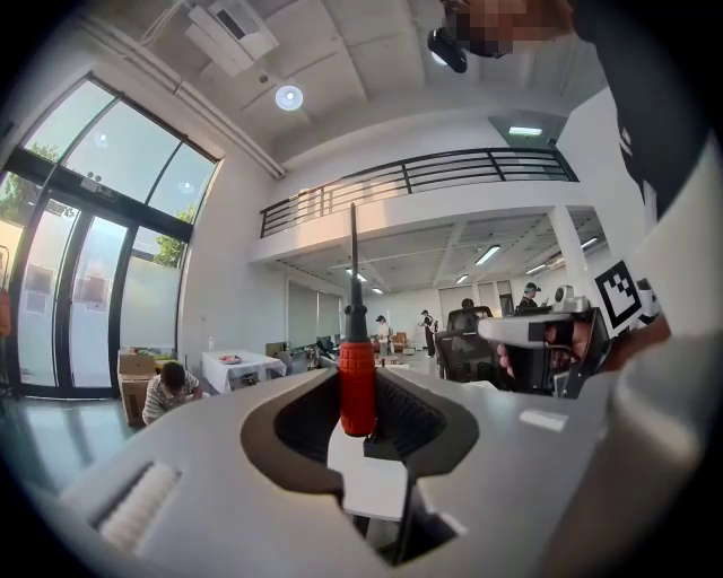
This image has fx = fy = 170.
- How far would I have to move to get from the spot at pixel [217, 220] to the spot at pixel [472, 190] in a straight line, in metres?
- 4.22 meters.
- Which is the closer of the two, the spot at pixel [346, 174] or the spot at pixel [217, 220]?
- The spot at pixel [217, 220].
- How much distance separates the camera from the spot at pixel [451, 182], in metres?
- 2.28 meters.
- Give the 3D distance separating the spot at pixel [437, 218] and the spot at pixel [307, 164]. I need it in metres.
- 3.36 meters.
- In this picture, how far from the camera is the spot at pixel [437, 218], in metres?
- 2.10 meters.
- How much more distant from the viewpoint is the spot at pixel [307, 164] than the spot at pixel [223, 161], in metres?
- 1.06 meters.
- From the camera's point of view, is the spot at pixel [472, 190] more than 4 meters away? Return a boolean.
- False
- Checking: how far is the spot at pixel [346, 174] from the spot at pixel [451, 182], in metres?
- 1.98 meters.
